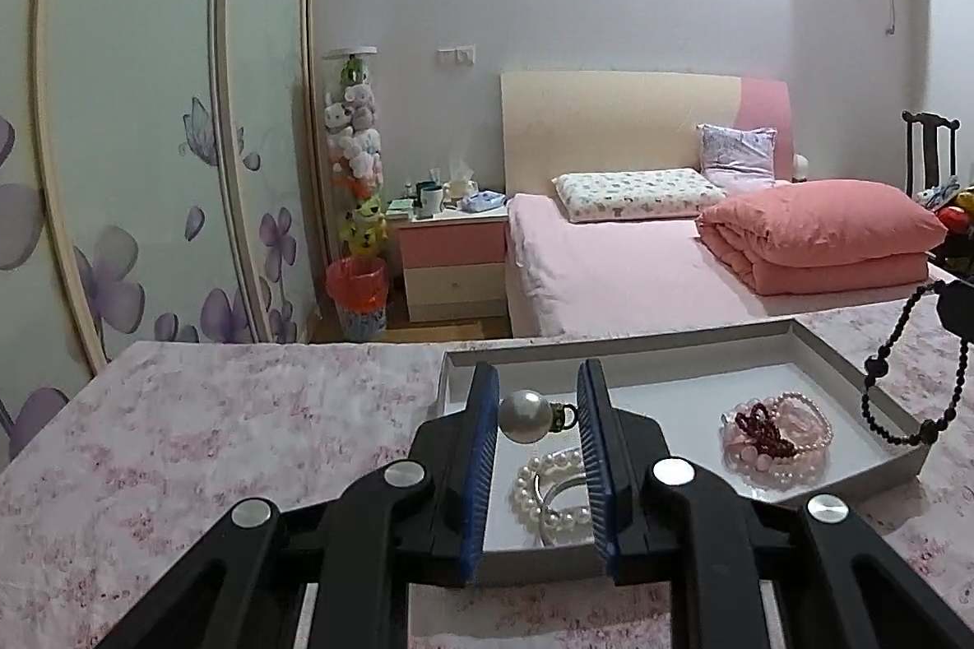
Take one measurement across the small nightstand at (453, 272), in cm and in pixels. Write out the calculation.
True size ~ 46.8 cm
Opposite edges: (449, 209), (456, 319)
Size in pixels = sqrt((456 - 449)**2 + (319 - 209)**2) = 110 px
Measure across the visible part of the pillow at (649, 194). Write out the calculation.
True size ~ 65.7 cm
Opposite edges: (560, 198), (721, 191)
Size in pixels = sqrt((721 - 560)**2 + (198 - 191)**2) = 161 px
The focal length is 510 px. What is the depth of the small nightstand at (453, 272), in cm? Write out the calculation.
Distance = focal length * true size / size in pixels = 510 * 46.8 / 110 = 217.0 cm
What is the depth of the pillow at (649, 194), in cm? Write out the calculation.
Distance = focal length * true size / size in pixels = 510 * 65.7 / 161 = 208.1 cm
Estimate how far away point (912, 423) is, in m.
0.273
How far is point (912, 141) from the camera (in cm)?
218.3
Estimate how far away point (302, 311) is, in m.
1.930
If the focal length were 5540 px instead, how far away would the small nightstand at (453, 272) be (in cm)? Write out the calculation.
Distance = focal length * true size / size in pixels = 5540 * 46.8 / 110 = 2357.0 cm
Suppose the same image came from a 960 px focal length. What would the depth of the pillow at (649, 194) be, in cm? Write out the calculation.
Distance = focal length * true size / size in pixels = 960 * 65.7 / 161 = 391.8 cm
